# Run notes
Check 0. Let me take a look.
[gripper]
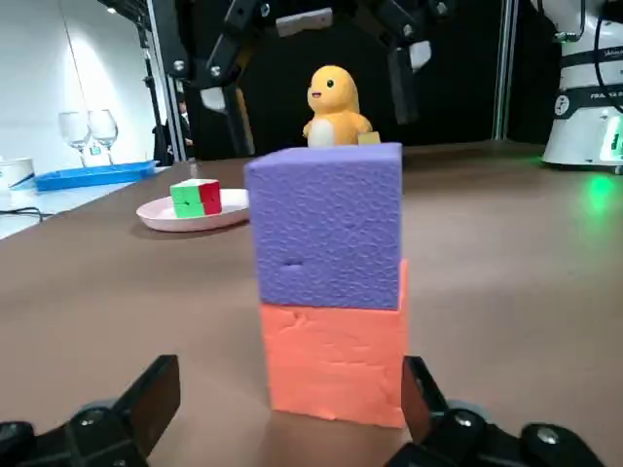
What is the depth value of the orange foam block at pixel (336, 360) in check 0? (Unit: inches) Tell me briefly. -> Roughly 6.6 inches.
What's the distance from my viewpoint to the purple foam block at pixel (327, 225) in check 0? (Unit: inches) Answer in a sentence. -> The camera is 5.8 inches from the purple foam block at pixel (327, 225) in check 0.
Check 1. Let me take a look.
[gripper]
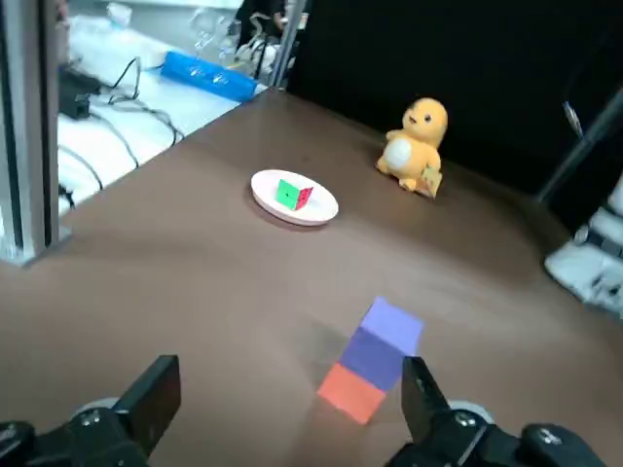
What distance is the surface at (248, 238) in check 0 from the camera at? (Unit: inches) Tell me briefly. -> 17.9 inches from the camera.
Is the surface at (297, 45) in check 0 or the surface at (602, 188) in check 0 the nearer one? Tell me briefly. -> The surface at (602, 188) in check 0 is in front.
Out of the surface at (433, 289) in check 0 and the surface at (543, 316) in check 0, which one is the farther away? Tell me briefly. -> Probably the surface at (433, 289) in check 0.
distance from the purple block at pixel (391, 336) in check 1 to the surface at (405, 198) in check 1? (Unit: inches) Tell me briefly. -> I get 27.2 inches.
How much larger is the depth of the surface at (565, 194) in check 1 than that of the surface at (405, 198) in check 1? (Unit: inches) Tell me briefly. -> The surface at (565, 194) in check 1 is farther by 15.7 inches.
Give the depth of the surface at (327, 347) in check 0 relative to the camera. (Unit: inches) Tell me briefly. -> Roughly 6.6 inches.
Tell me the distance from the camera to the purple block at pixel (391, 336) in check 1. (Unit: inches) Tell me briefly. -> About 14.6 inches.
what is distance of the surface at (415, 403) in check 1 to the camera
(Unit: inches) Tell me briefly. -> Somewhere near 4.7 inches.
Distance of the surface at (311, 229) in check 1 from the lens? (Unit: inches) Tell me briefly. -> Somewhere near 28.3 inches.
